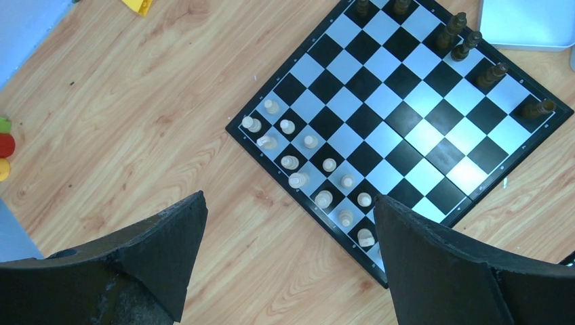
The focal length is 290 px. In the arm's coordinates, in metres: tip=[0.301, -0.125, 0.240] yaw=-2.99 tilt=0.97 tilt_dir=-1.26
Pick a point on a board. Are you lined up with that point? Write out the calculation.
Board: at (428, 135)
Going straight down, the gripper lands at: (327, 190)
Offset right in the picture: about 0.115 m
Offset up in the picture: about 0.065 m
Picture right, in the arm's axes = (cos(yaw), sin(yaw)) = (cos(-2.99), sin(-2.99)) = (-0.989, -0.151)
Picture up, in the arm's axes = (-sin(yaw), cos(yaw)) = (0.151, -0.989)
Move = offset right * picture right + offset up * picture up = 0.115 * (-0.989, -0.151) + 0.065 * (0.151, -0.989) = (-0.104, -0.082) m
Goal = tip + move = (0.301, -0.125) + (-0.104, -0.082) = (0.197, -0.207) m
Distance to move = sqrt((-0.104)^2 + (-0.082)^2) = 0.132 m
Lined up (within 0.02 m)? 0.132 >= 0.02, so no
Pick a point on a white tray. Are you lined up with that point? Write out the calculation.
White tray: at (521, 24)
Going straight down, the gripper lands at: (327, 190)
Offset right in the picture: about 0.221 m
Offset up in the picture: about 0.196 m
Picture right, in the arm's axes = (cos(yaw), sin(yaw)) = (cos(-2.99), sin(-2.99)) = (-0.989, -0.151)
Picture up, in the arm's axes = (-sin(yaw), cos(yaw)) = (0.151, -0.989)
Move = offset right * picture right + offset up * picture up = 0.221 * (-0.989, -0.151) + 0.196 * (0.151, -0.989) = (-0.189, -0.227) m
Goal = tip + move = (0.301, -0.125) + (-0.189, -0.227) = (0.112, -0.352) m
Distance to move = sqrt((-0.189)^2 + (-0.227)^2) = 0.295 m
Lined up (within 0.02 m)? 0.295 >= 0.02, so no
